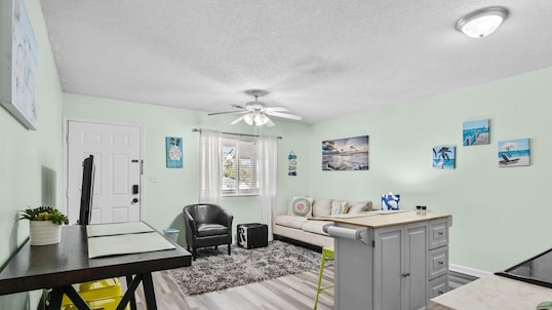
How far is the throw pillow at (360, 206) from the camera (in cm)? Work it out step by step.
Endpoints: (348, 209), (372, 207)
Actual span ≈ 40.5 cm
Span in pixels = √((372 − 348)² + (209 − 207)²) = 24 px
Focal length ≈ 300 px
Depth = focal length × actual span / span in pixels = 300 × 40.5 / 24 = 506.2 cm
